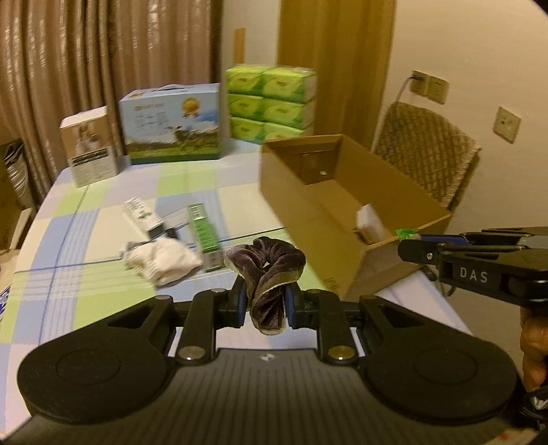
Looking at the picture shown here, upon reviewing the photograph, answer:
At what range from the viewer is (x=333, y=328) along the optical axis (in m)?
0.074

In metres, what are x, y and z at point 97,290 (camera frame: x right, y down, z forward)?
(-0.285, 0.122, 0.349)

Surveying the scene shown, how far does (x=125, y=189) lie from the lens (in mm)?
576

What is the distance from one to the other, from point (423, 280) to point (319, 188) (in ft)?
1.092

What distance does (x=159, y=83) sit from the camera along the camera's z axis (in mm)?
1237

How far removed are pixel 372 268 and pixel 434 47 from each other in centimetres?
87.0

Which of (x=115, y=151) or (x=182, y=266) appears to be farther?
(x=115, y=151)

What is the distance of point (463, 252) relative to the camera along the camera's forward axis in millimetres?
120

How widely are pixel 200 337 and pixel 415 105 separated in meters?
1.049

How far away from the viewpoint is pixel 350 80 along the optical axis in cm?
83.9

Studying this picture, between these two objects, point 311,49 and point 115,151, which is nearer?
point 115,151

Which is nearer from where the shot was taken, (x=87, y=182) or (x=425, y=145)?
(x=87, y=182)

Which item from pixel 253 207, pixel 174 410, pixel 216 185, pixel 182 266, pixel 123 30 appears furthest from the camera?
pixel 123 30

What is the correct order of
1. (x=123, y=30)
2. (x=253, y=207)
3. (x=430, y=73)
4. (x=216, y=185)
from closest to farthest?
(x=253, y=207) → (x=216, y=185) → (x=430, y=73) → (x=123, y=30)

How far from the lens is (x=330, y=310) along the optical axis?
87 mm

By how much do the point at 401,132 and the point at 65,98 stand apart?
1750 millimetres

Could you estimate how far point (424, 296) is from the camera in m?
0.372

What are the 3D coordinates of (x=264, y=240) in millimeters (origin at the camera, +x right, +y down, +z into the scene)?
(-1, 14, 154)

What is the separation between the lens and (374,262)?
0.307 metres

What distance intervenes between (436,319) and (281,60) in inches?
31.76

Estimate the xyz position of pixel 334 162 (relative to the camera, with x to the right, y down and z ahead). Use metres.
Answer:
(0.168, -0.138, 0.620)

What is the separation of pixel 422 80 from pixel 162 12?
52.90 inches

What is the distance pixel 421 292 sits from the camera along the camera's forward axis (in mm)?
379
